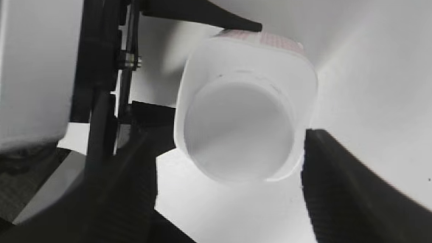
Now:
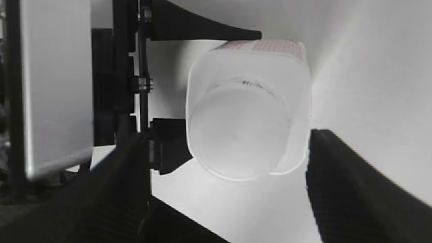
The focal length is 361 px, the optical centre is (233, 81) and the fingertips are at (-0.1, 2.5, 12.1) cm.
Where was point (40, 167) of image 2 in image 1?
[3, 141]
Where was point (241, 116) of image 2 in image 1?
[242, 116]
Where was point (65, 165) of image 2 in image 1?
[31, 142]
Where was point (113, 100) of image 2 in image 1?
[95, 73]
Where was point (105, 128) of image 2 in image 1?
[83, 105]
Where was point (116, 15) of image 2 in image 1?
out of view
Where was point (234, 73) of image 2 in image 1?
[239, 66]
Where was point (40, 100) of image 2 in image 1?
[14, 62]
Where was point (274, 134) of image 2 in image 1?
[276, 139]
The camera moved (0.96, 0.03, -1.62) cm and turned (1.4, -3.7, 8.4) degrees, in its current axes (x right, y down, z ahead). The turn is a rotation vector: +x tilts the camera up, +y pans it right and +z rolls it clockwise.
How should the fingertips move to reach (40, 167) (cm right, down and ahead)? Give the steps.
Match in image 1: (3, 141)
Lens distortion: small, but the point shifts too little to triangulate reliably
Estimated depth: about 12.7 cm
Right of the camera = (x - centre x) * depth / focal length = (40 - 233) * 12.7 / 361 = -6.8 cm
Down from the camera = (y - centre y) * depth / focal length = (167 - 81) * 12.7 / 361 = 3.0 cm
From the fingertips = (right, down, depth) - fingertips = (-6.8, 3.0, 12.7) - (-0.1, 2.5, 12.1) = (-6.7, 0.5, 0.6) cm
Between the fingers? no
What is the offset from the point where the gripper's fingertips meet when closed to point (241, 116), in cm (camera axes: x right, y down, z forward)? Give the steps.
Match in image 1: (242, 116)
Lens distortion: small
With the camera's turn undone = (242, 116) rotated by (-1.4, 3.7, -8.4) degrees = (271, 122)
Shift in x = 271 - 241 = 30 px
Pixels from centre = 271 - 233 = 38 px
Depth = (focal length * move right - pixels from centre * move ahead) / shift = (361 * 0.96 - 38 * (-1.62)) / 30 = (346.56 - (-61.56)) / 30 = 408.12 / 30 = 13.6 cm
Right of the camera = (x - centre x) * depth / focal length = (241 - 233) * 13.6 / 361 = 0.3 cm
Down from the camera = (y - centre y) * depth / focal length = (116 - 81) * 13.6 / 361 = 1.3 cm
From the fingertips = (right, down, depth) - fingertips = (0.3, 1.3, 13.6) - (-0.1, 2.5, 12.1) = (0.4, -1.2, 1.5) cm
Between the fingers? no
